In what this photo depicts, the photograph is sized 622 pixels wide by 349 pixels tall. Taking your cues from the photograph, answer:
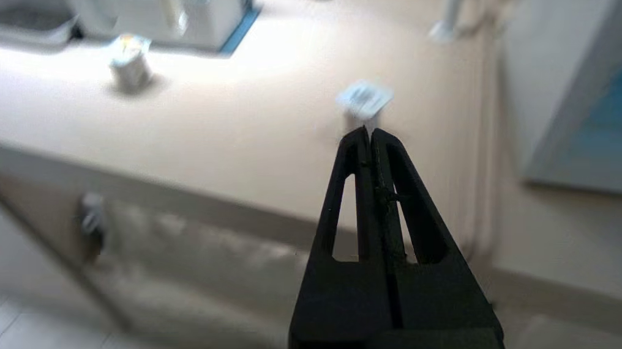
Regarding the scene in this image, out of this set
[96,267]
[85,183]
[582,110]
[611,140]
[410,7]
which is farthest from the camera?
[96,267]

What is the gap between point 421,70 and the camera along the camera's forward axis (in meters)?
0.679

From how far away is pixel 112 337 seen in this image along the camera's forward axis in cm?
127.7

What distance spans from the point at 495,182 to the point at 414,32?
0.408 metres

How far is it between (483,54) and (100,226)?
0.908 m

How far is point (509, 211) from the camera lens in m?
0.477

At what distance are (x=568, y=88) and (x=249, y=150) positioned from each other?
0.393 metres

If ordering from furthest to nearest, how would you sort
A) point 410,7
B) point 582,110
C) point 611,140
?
point 410,7 > point 611,140 > point 582,110

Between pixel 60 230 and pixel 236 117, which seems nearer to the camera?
pixel 236 117

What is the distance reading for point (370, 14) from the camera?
82.0 cm

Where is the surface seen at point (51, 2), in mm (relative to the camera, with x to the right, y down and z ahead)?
(-506, -339, 806)

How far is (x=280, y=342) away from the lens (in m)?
0.897

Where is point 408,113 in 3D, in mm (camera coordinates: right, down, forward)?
(150, -94, 604)

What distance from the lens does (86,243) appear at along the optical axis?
1.020 m

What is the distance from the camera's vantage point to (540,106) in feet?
1.477

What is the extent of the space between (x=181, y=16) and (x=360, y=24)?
13.27 inches

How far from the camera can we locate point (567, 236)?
1.475 feet

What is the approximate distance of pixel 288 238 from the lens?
53.2 cm

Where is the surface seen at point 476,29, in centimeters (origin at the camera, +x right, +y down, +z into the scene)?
(32.5, -28.5, 75.5)

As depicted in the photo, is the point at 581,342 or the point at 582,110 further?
the point at 581,342

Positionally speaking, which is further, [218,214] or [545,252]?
[218,214]

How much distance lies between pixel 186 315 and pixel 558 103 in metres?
0.865

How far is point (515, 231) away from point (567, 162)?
10.5 cm
